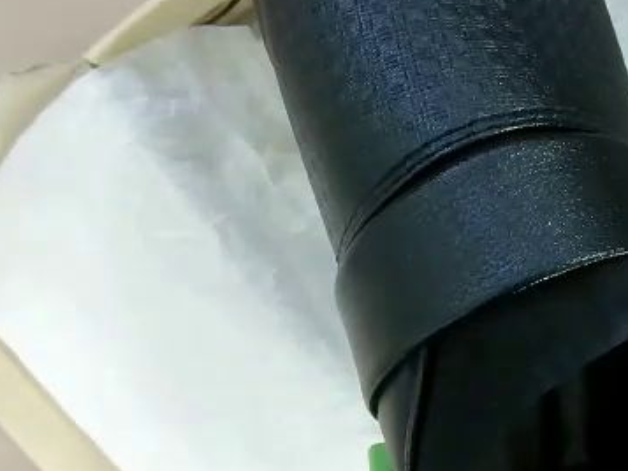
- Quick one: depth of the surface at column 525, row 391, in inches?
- The depth is 3 inches.
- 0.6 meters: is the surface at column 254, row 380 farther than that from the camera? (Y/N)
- N
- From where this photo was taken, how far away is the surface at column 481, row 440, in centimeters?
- I'd say 9 centimeters.
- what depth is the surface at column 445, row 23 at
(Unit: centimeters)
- It's about 10 centimeters away.
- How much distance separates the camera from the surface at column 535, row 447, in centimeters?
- Roughly 12 centimeters.
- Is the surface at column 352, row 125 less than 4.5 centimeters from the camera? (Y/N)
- N
